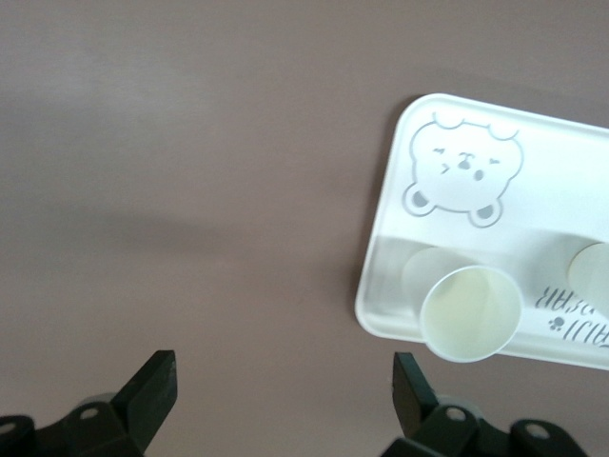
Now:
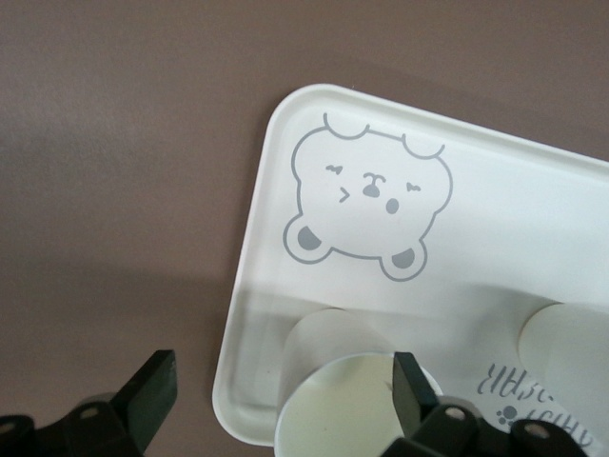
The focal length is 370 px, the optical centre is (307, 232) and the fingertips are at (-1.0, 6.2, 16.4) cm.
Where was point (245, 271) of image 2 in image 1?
[378, 222]
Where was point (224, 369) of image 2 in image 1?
[362, 289]
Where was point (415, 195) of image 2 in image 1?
[495, 167]
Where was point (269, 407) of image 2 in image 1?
[390, 313]
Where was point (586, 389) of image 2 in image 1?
out of view
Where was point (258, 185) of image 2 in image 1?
[390, 165]
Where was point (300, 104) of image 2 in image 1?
[418, 107]
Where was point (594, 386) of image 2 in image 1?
out of view
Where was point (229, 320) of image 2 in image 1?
[369, 255]
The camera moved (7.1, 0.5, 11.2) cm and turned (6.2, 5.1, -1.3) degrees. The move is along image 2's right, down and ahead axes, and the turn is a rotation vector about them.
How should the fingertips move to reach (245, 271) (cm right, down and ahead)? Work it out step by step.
In image 1: (378, 222)
Lens distortion: small
Without the rotation = (378, 222) rotated by (-6.2, -5.1, 1.3) degrees = (344, 263)
Disparity in x = 344 - 245 = 99 px
Pixels from centre = 344 - 307 = 37 px
Depth = (focal length · move right - pixels from centre · move ahead) / disparity = (370 · 7.1 - 37 · 11.2) / 99 = (2627 - 414.4) / 99 = 2212.6 / 99 = 22.3 cm
Right of the camera = (x - centre x) · depth / focal length = (245 - 307) · 22.3 / 370 = -3.7 cm
Down from the camera = (y - centre y) · depth / focal length = (271 - 232) · 22.3 / 370 = 2.4 cm
Offset = (right, down, depth) - fingertips = (-3.7, 2.4, 22.3) - (-1.0, 6.2, 16.4) = (-2.7, -3.8, 5.9) cm
Would the fingertips close on that exact spot? no
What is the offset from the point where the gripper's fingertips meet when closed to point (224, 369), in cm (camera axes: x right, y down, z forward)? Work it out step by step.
In image 1: (362, 289)
Lens distortion: small
Without the rotation = (362, 289) rotated by (-6.2, -5.1, 1.3) degrees = (328, 331)
Disparity in x = 328 - 224 = 104 px
Pixels from centre = 328 - 307 = 21 px
Depth = (focal length · move right - pixels from centre · move ahead) / disparity = (370 · 7.1 - 21 · 11.2) / 104 = (2627 - 235.2) / 104 = 2391.8 / 104 = 23.0 cm
Right of the camera = (x - centre x) · depth / focal length = (224 - 307) · 23.0 / 370 = -5.2 cm
Down from the camera = (y - centre y) · depth / focal length = (369 - 232) · 23.0 / 370 = 8.5 cm
Offset = (right, down, depth) - fingertips = (-5.2, 8.5, 23.0) - (-1.0, 6.2, 16.4) = (-4.2, 2.3, 6.6) cm
Would the fingertips close on that exact spot? no
